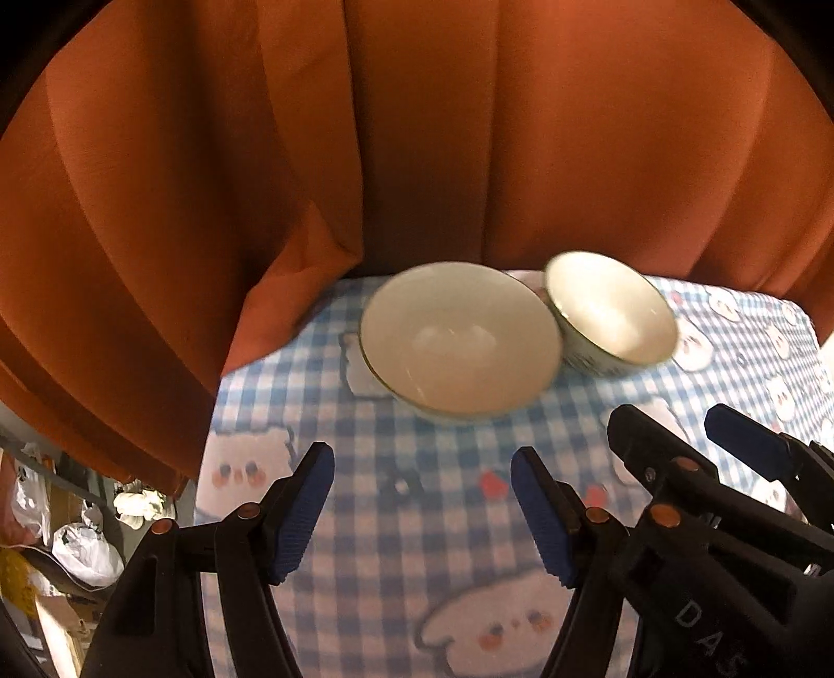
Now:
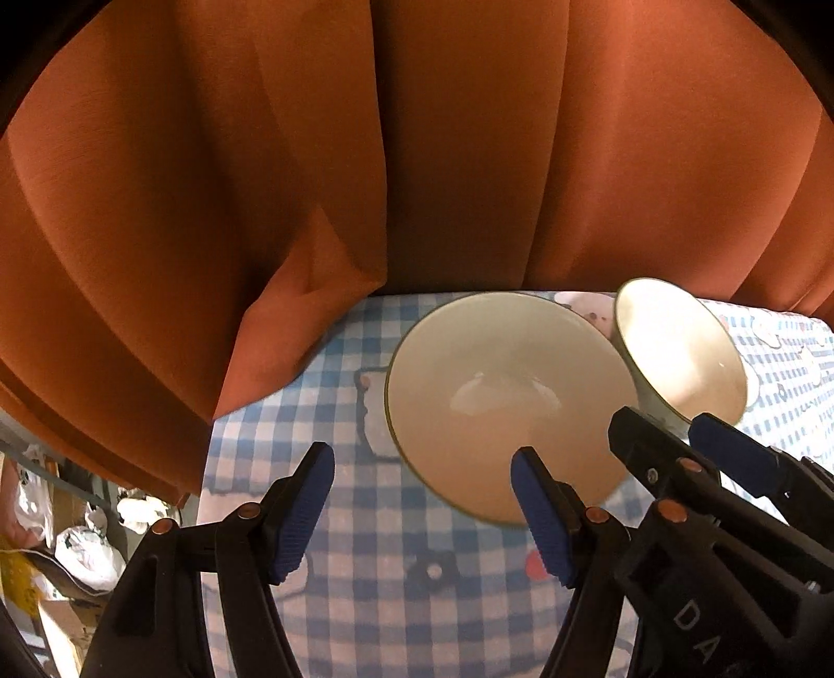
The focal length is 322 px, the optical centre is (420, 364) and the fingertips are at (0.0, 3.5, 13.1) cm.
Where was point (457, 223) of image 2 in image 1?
[418, 212]
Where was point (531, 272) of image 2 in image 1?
[486, 253]
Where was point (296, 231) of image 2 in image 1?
[290, 226]
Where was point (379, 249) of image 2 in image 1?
[357, 232]
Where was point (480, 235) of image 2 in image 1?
[437, 221]
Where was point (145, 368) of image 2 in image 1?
[161, 340]
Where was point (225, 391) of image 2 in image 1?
[232, 354]
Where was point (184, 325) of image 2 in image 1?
[196, 301]
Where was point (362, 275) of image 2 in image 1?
[344, 252]
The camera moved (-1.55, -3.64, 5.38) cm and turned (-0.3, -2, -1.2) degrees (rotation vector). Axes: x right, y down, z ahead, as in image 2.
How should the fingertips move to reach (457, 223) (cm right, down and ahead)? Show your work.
Match in image 1: (418, 212)
Lens distortion: too large to triangulate
Depth ≈ 20.6 cm
Right of the camera ≈ 2.6 cm
Down from the camera ≈ -9.7 cm
Offset = (right, down, depth) − fingertips = (2.6, -9.7, 20.6) − (0.0, 3.5, 13.1) = (2.6, -13.2, 7.5) cm
Between the fingers? no
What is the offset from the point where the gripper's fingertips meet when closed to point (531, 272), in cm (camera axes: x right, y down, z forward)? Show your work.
Match in image 1: (486, 253)
Lens distortion: too large to triangulate
Depth ≈ 27.1 cm
Right of the camera ≈ 10.1 cm
Down from the camera ≈ -8.3 cm
Offset = (right, down, depth) − fingertips = (10.1, -8.3, 27.1) − (0.0, 3.5, 13.1) = (10.1, -11.8, 14.0) cm
Between the fingers? no
